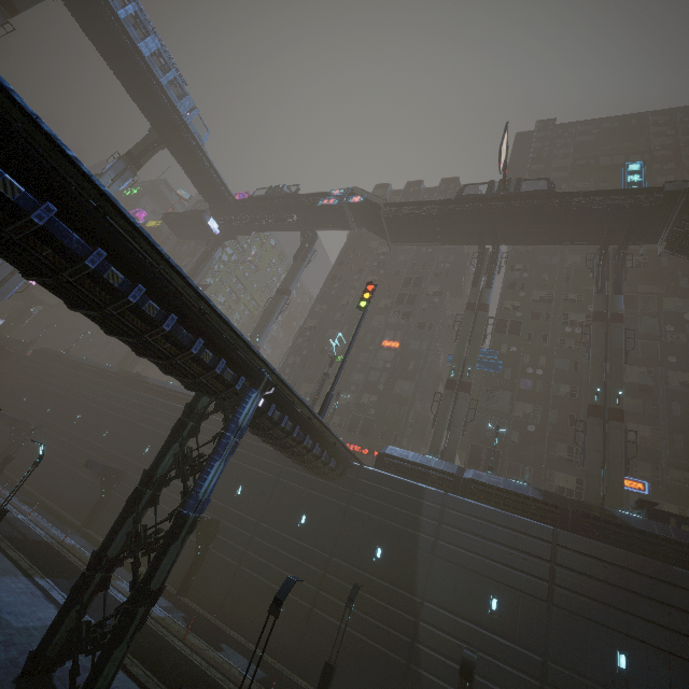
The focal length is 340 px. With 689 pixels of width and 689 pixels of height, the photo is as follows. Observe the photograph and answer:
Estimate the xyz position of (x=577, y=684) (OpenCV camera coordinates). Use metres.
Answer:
(10.67, 15.54, 15.77)

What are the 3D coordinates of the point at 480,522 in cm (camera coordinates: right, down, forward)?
(808, 1057, 2044)

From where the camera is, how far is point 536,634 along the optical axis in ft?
56.5

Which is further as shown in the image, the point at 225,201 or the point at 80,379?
the point at 225,201

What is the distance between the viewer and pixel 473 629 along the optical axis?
17.9 metres

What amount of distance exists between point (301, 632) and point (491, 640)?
10590 mm

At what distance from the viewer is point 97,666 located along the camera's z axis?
408 inches

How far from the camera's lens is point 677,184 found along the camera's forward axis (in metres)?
27.6

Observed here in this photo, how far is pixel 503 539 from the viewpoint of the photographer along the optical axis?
1962 cm

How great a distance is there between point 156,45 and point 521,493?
56230 millimetres

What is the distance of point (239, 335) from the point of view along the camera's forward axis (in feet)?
42.1

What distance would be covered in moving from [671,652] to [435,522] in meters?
11.1

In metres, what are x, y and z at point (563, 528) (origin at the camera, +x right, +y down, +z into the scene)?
(12.39, 10.38, 19.48)

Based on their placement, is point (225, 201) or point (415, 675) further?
point (225, 201)

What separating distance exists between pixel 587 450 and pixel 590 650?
12.2 m

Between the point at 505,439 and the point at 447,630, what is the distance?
18.6m

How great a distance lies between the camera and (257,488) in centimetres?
2647

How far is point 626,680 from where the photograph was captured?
15500mm

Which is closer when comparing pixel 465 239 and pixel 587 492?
pixel 587 492

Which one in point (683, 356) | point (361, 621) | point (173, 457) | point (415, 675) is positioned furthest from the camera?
point (683, 356)

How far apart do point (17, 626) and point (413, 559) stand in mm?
18437

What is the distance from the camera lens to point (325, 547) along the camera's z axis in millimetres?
22578

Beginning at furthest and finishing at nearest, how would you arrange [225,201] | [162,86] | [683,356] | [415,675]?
[225,201] → [162,86] → [683,356] → [415,675]
